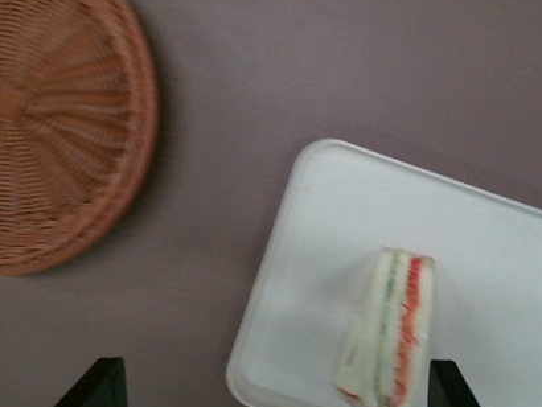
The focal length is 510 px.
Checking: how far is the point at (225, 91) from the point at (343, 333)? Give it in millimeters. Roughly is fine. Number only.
248
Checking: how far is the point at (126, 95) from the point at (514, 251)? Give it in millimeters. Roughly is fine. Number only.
374
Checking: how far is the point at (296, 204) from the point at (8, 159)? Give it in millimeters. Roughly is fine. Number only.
266
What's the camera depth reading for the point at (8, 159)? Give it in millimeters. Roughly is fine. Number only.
490
